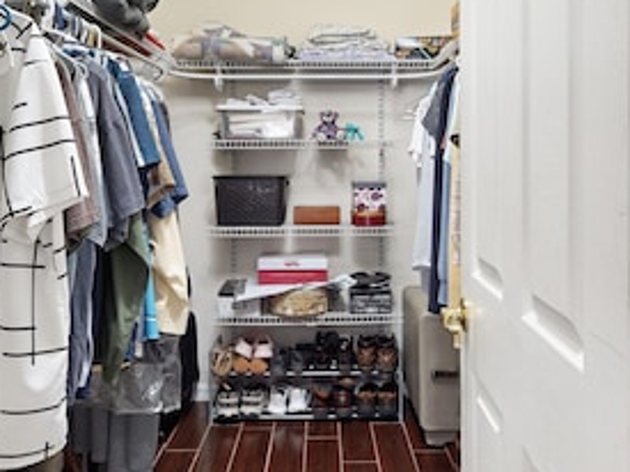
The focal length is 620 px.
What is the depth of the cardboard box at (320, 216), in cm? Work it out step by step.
Edge pixels: (292, 215), (340, 215)
Actual size ≈ 25.5 cm
Apparent size = 340 − 292 = 48 px
Depth = focal length × actual size ÷ apparent size = 620 × 25.5 ÷ 48 = 329.4 cm
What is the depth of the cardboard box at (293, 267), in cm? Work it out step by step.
Edge pixels: (256, 269), (329, 269)
Actual size ≈ 37.4 cm
Apparent size = 329 − 256 = 73 px
Depth = focal length × actual size ÷ apparent size = 620 × 37.4 ÷ 73 = 317.6 cm
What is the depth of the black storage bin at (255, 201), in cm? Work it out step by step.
Edge pixels: (213, 201), (287, 201)
Actual size ≈ 37.4 cm
Apparent size = 287 − 213 = 74 px
Depth = focal length × actual size ÷ apparent size = 620 × 37.4 ÷ 74 = 313.4 cm
